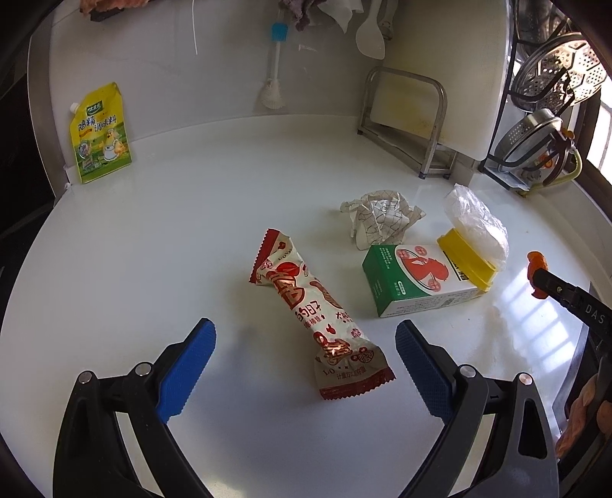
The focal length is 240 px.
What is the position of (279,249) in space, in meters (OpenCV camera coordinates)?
(-0.018, -0.005, 0.154)

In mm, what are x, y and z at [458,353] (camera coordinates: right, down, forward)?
(119, 76, 143)

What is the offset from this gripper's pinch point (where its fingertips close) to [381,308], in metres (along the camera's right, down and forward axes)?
(0.055, 0.003, 0.030)

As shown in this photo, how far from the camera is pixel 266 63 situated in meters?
0.322

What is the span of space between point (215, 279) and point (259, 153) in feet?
0.846

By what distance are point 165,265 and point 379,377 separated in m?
0.188

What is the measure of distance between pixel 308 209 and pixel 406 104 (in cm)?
29.2

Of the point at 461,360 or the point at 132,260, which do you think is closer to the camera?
the point at 461,360

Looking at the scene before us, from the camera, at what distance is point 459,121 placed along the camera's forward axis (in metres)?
0.244

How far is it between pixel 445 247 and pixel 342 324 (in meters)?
0.128

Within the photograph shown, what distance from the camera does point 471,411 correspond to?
4.4 centimetres

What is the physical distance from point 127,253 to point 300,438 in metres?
0.221

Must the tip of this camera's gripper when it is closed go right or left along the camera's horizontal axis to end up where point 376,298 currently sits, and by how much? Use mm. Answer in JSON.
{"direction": "right", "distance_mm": 53}

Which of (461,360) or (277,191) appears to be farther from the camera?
(277,191)

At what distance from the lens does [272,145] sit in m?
0.385

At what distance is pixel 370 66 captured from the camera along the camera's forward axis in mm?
365

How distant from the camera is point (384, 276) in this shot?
0.519 feet

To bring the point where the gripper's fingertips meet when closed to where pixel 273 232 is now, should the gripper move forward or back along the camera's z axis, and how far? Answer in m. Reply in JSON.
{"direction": "forward", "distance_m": 0.028}

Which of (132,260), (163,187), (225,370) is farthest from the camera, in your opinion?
(163,187)

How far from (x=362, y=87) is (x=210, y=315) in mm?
519

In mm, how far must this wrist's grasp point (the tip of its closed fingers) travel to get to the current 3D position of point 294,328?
29

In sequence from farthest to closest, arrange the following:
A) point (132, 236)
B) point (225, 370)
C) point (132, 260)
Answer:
point (132, 236), point (132, 260), point (225, 370)

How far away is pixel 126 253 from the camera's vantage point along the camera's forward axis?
0.186m

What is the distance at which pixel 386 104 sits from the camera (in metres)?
0.374

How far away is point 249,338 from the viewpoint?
0.482 ft

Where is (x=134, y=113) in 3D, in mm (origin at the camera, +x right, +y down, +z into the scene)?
(-322, -267, 290)

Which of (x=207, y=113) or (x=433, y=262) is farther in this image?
(x=207, y=113)
